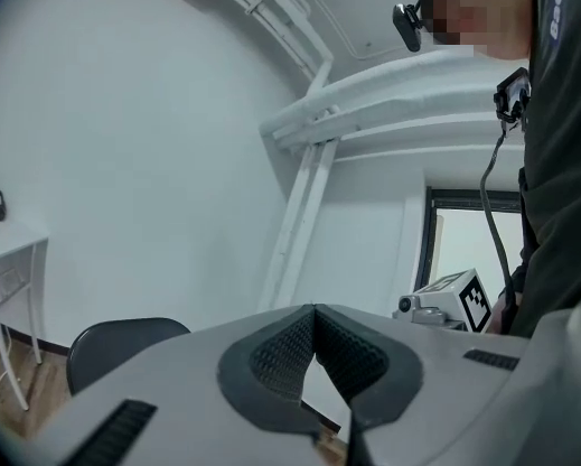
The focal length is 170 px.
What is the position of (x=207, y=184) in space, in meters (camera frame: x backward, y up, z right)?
(-1.155, 0.345, -0.607)

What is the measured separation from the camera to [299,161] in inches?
67.84

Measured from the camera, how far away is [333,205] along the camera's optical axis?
4.180ft

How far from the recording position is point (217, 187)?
3.956ft

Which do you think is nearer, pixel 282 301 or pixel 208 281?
pixel 282 301

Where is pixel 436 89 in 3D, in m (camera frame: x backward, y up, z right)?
(-0.533, 0.793, 0.775)

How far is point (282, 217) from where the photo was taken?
65.55 inches

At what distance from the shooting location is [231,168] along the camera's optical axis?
4.102 ft

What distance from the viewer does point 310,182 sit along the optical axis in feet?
4.238

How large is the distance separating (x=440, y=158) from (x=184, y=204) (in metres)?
1.758

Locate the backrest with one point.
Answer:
[123, 344]

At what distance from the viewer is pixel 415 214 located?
84.5 cm

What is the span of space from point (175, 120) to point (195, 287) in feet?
3.877

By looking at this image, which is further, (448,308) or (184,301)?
(184,301)

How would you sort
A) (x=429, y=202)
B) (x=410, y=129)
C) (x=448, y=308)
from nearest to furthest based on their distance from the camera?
(x=448, y=308), (x=410, y=129), (x=429, y=202)

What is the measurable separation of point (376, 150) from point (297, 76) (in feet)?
4.002

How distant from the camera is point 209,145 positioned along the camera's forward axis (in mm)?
1113

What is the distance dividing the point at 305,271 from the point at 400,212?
79.5 centimetres
